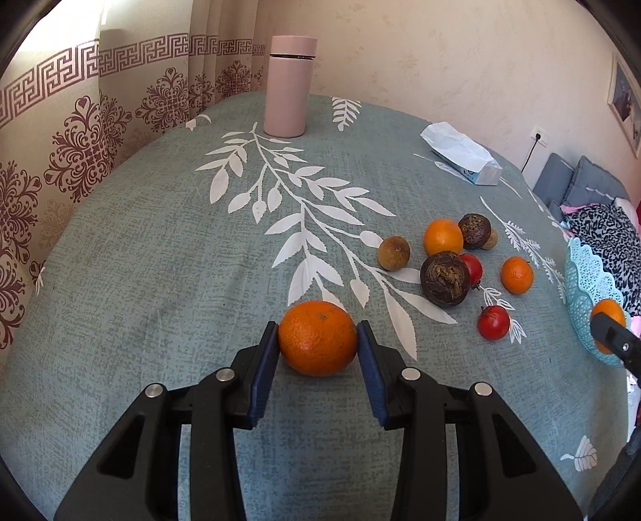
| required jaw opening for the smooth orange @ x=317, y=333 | 0.037 meters |
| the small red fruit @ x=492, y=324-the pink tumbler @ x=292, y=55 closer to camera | the small red fruit |
